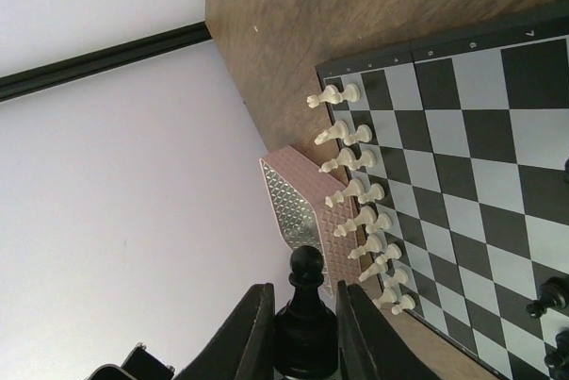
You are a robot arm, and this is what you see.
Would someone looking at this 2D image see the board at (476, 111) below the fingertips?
No.
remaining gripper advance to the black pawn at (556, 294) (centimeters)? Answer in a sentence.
In the gripper's forward direction, the gap from the tips to the black pawn at (556, 294) measures 8.8 centimeters.
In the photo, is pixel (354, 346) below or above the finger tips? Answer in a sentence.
In the photo, pixel (354, 346) is below the finger tips.
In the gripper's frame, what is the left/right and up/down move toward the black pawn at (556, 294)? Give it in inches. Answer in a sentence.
To line the gripper up with the black pawn at (556, 294) in its own frame, it should move 5.6 inches to the right and 3.1 inches down.
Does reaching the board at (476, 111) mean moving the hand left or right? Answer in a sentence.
The board at (476, 111) is positioned to the gripper's right.
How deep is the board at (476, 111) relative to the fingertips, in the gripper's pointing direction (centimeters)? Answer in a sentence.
Along where the gripper points, the separation between its tips and the board at (476, 111) is 13.7 centimeters.
